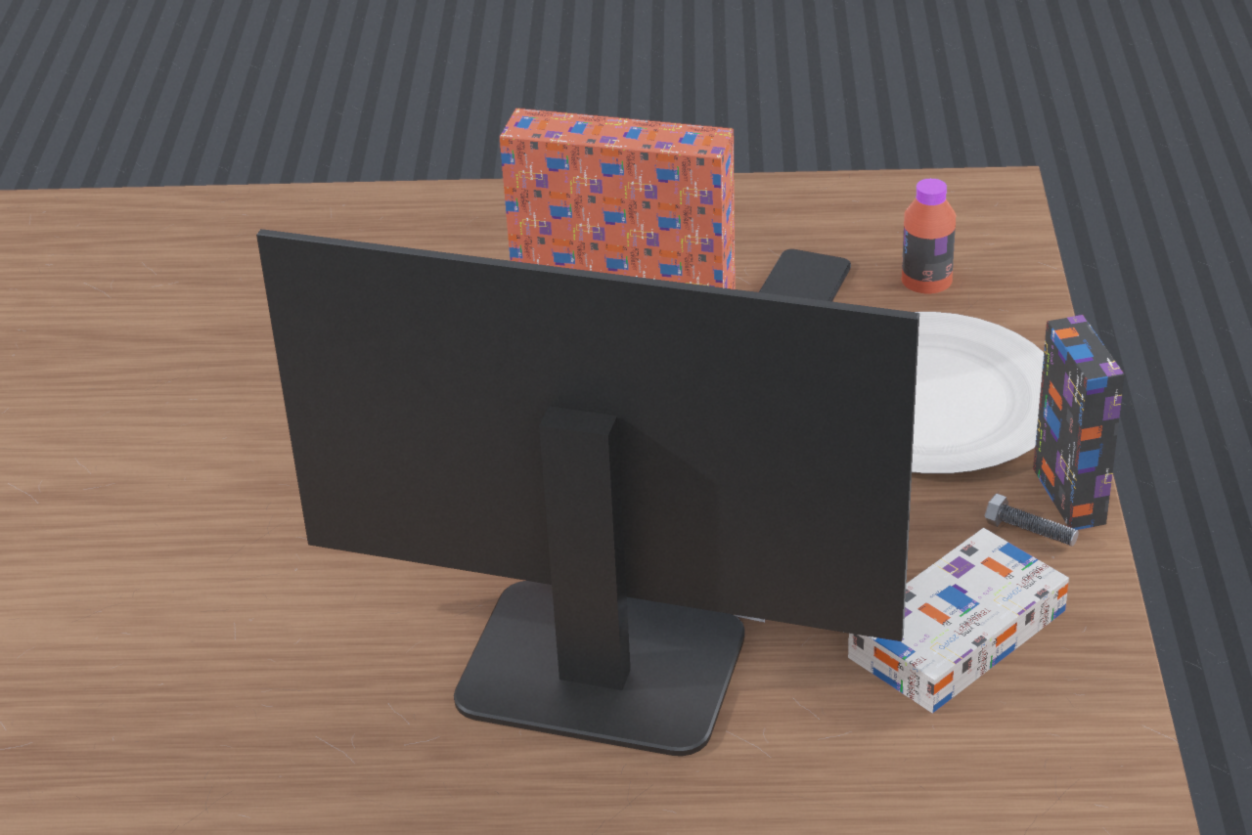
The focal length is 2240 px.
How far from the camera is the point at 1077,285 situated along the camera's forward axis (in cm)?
352.8

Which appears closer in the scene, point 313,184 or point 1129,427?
point 313,184

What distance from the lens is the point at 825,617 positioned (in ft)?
5.852

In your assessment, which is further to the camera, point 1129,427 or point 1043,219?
point 1129,427

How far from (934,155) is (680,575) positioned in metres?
2.187

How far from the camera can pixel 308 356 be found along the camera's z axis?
5.799ft

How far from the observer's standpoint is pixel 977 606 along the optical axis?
6.171 ft

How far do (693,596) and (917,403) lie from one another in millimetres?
449

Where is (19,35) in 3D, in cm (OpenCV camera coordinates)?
(-117.6, -74.0, 433.6)

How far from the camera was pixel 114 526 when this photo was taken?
2.070 meters

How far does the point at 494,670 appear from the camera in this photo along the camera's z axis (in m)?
1.886

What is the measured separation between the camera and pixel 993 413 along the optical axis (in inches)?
84.52

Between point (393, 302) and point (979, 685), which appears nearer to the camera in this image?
point (393, 302)

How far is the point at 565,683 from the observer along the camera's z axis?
186.9 centimetres

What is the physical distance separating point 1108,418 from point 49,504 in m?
0.976

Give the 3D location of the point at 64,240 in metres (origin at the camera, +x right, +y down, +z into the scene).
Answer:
(-0.619, -0.195, 2.463)

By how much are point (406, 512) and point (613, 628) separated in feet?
0.643
